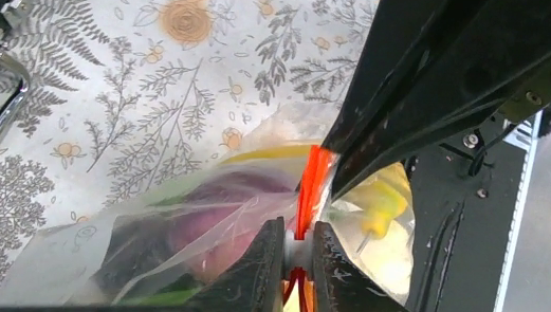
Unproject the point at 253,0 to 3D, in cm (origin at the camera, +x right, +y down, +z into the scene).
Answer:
(-2.0, -14.8, 44.2)

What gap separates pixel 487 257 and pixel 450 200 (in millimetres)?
66

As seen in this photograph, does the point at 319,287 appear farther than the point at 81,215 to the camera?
No

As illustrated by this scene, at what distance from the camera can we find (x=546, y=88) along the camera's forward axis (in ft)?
0.451

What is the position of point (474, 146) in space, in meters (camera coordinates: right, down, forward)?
(0.199, -0.009, 0.442)

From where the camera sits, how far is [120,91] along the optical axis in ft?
1.284

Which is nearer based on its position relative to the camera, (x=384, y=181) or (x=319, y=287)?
(x=319, y=287)

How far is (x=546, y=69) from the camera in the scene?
0.129 meters

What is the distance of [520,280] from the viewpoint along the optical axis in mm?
424

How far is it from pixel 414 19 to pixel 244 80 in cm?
30.9

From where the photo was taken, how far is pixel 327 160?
14.6 cm

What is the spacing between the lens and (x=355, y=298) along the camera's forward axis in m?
0.082

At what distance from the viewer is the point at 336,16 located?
457mm

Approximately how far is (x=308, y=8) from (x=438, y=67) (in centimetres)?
35.6

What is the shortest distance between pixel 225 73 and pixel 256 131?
60mm

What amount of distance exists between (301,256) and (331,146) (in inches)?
1.84

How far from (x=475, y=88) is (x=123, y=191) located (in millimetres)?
312

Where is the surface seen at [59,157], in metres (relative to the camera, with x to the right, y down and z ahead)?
(-0.169, 0.001, 0.368)

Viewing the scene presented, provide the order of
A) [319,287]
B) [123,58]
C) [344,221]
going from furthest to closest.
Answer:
1. [123,58]
2. [344,221]
3. [319,287]

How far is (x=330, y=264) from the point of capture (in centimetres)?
10.2

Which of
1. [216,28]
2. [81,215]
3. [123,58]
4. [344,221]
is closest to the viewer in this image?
[344,221]

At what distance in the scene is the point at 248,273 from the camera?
0.319ft

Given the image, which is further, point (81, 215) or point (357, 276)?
point (81, 215)
